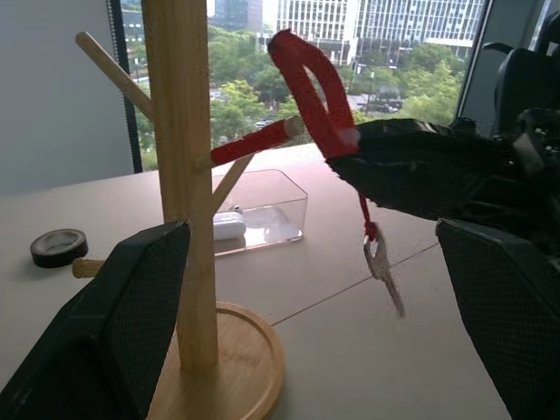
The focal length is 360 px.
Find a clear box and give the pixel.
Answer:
(251, 209)

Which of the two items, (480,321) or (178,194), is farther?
(178,194)

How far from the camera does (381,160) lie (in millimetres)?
128

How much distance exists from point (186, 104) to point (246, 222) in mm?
296

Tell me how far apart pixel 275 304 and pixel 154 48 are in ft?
0.874

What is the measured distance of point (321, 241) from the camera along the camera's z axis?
1.569 feet

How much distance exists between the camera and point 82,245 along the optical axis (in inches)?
16.31

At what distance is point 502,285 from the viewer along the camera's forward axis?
72 millimetres

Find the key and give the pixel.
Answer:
(384, 273)

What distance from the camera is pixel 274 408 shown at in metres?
0.253

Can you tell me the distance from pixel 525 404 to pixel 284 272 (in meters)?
0.353

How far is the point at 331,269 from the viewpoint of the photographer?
423 millimetres

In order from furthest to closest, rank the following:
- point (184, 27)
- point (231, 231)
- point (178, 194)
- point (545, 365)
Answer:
1. point (231, 231)
2. point (178, 194)
3. point (184, 27)
4. point (545, 365)

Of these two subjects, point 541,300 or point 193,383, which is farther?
point 193,383

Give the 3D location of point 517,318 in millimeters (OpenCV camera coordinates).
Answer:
(46, 21, 68)

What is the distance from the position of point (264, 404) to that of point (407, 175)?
19.9 centimetres

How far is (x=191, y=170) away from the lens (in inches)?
7.79

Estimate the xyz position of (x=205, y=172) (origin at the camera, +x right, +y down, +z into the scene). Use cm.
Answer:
(-4.2, -2.1, 20.2)

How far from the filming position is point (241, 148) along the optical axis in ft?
0.582
